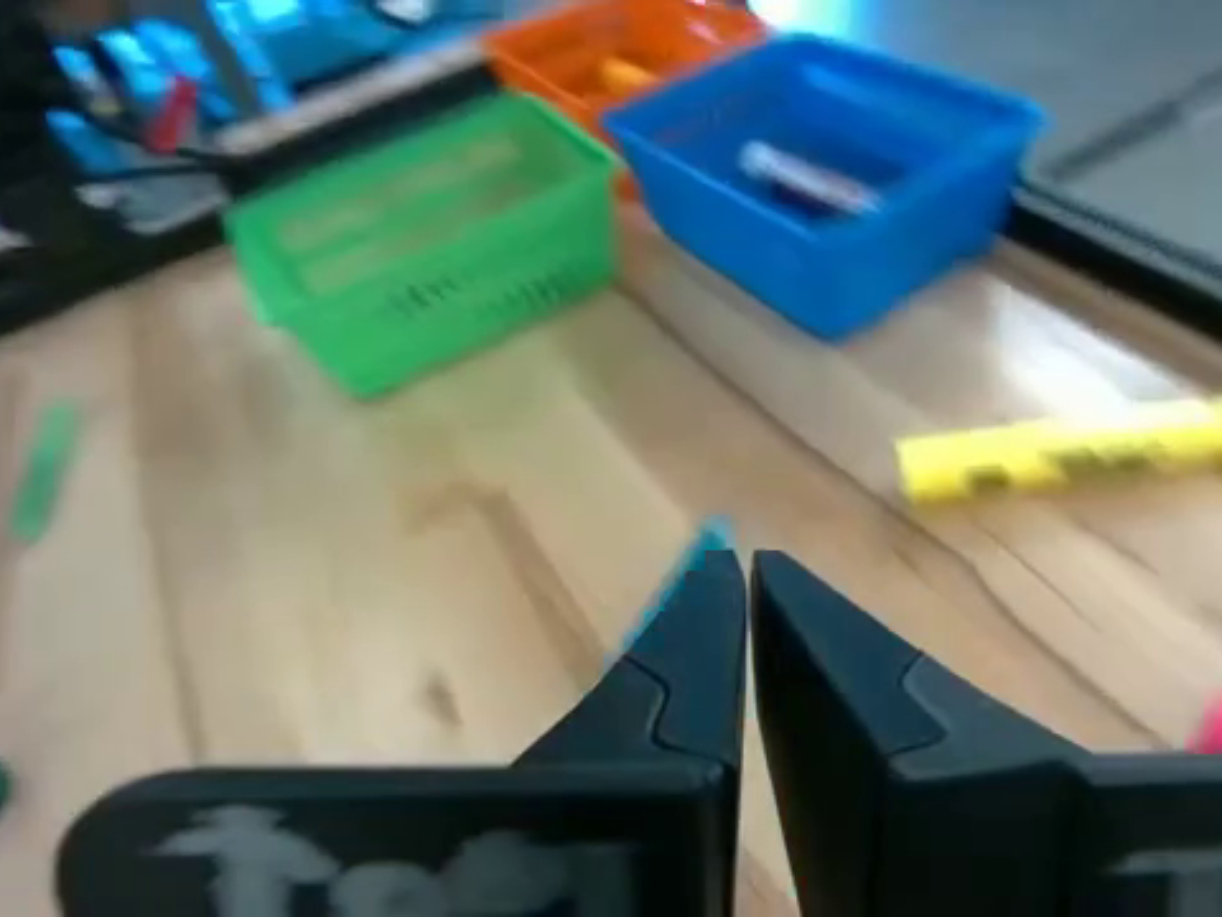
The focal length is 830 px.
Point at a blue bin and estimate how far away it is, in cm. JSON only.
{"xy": [907, 128], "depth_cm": 35.6}
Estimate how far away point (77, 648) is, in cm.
28.2
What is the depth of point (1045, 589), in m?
0.231
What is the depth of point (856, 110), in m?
0.378
